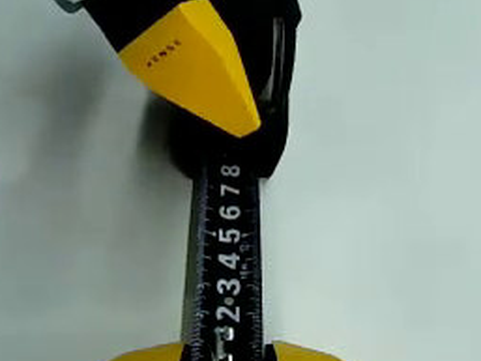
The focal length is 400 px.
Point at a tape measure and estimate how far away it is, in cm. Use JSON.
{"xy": [223, 236], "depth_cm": 13.6}
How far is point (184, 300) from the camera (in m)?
0.133
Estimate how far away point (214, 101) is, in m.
0.121
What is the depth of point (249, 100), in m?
0.123
